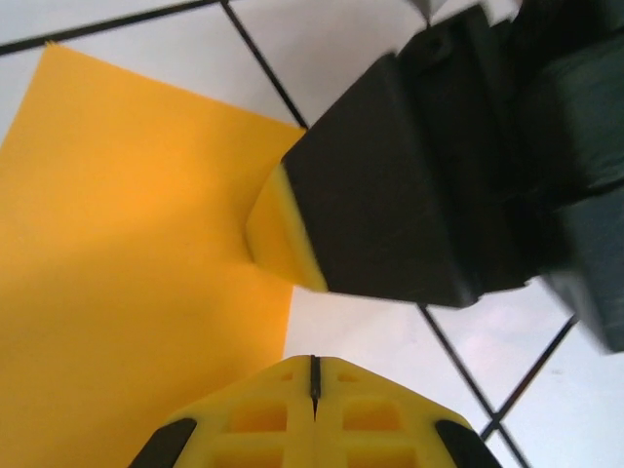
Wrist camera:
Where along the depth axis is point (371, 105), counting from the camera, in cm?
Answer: 8.4cm
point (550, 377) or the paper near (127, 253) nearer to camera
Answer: the paper near (127, 253)
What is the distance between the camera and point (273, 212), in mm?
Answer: 104mm
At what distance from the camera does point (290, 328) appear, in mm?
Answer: 129mm
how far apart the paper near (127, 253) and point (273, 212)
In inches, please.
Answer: 1.9in
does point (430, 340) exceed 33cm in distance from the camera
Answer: no
